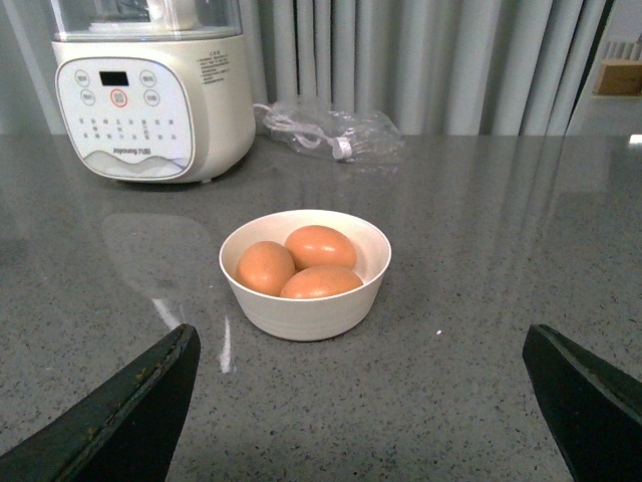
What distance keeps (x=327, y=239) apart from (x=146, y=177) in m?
0.271

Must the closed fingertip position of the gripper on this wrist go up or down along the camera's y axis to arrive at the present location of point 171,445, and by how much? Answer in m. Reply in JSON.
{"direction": "down", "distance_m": 0.022}

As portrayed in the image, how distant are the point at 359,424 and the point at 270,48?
1.975ft

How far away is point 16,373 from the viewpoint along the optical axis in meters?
0.242

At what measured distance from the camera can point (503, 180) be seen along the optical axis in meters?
0.507

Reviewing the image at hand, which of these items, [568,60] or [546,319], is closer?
[546,319]

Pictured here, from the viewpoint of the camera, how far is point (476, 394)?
22.5 centimetres

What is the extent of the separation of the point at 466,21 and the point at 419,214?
0.395 meters

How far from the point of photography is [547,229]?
392mm

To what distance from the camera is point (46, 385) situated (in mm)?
233

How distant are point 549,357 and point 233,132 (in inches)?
17.84

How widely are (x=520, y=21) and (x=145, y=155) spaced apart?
1.938 feet

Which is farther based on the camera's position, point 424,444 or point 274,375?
point 274,375

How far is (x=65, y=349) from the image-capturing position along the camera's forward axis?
25.8 cm

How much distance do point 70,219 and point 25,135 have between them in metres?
0.430

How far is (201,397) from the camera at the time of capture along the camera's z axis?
0.225m

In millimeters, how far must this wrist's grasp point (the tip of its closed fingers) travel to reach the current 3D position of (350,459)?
124

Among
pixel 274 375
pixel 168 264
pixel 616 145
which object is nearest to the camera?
pixel 274 375

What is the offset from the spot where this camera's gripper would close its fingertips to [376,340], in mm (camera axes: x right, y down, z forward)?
(28, 40, 161)

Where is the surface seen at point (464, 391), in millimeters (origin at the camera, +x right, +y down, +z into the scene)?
(81, 83, 227)

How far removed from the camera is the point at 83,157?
454mm

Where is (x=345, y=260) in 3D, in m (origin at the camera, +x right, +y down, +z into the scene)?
(0.017, 0.011, 0.291)

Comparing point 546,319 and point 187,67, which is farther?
point 187,67

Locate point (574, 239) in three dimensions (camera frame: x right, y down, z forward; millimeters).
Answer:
(238, -6, 374)

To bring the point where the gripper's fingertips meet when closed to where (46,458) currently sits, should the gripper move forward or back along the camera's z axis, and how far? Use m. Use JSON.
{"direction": "back", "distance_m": 0.040}

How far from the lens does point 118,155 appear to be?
446 mm

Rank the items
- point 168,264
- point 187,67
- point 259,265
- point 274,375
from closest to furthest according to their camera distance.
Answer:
point 274,375
point 259,265
point 168,264
point 187,67
